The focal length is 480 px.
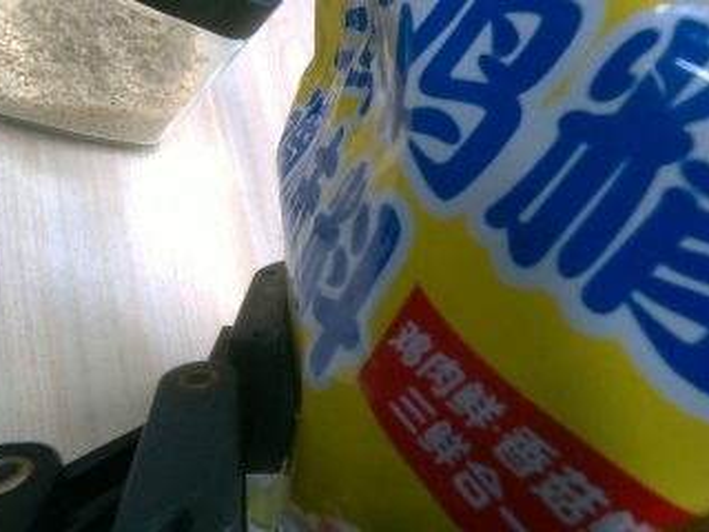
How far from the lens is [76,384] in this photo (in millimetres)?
139

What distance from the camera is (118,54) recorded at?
0.14 m

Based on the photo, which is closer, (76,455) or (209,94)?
(76,455)

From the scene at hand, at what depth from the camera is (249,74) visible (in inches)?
9.61

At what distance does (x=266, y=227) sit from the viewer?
0.21m

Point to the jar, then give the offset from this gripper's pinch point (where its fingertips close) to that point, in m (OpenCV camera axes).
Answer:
(83, 67), offset (-0.085, -0.066, 0.028)

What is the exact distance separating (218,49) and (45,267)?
8.6 cm

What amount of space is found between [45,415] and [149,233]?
6.9 centimetres

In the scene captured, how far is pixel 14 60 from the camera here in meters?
0.14

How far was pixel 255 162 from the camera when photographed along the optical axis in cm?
22.5

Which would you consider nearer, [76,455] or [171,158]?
[76,455]

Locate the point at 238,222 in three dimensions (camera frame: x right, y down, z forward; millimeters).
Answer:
(-50, -19, 204)

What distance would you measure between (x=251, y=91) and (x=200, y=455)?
0.21 metres

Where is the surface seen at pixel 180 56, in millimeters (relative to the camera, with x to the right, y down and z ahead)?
(-54, -64, 145)

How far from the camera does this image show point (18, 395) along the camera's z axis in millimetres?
128

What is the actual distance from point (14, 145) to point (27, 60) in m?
0.03

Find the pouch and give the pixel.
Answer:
(579, 275)

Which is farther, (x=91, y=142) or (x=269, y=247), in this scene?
(x=269, y=247)

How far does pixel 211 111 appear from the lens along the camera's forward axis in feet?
0.71
